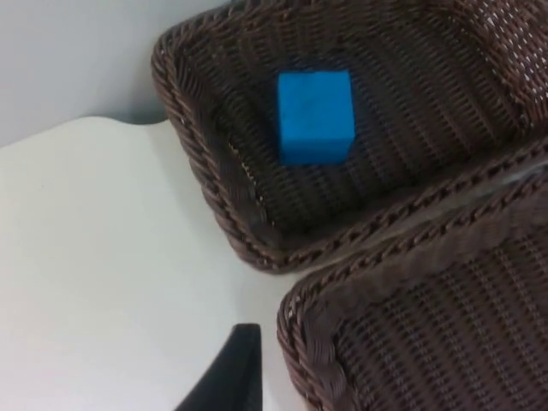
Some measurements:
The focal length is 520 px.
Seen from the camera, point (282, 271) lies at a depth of 32.0 cm.
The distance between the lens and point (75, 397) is 36.4 cm.
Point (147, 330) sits 37.8 cm from the camera.
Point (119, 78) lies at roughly 39.1 cm from the camera.
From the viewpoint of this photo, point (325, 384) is 32.0 cm away.
